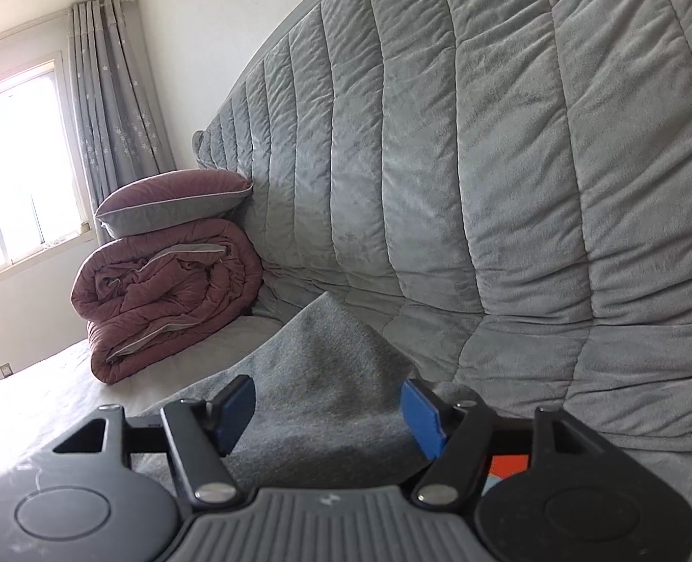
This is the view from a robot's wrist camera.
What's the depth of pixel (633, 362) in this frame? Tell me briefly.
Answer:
The depth at pixel (633, 362) is 26.1 centimeters.
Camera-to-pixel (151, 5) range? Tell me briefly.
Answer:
Pixel (151, 5) has a depth from the camera of 174.2 centimeters.
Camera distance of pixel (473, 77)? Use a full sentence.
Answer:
The distance from the camera to pixel (473, 77) comes out to 38.8 centimeters.
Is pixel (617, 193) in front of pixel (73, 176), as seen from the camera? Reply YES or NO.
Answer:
YES
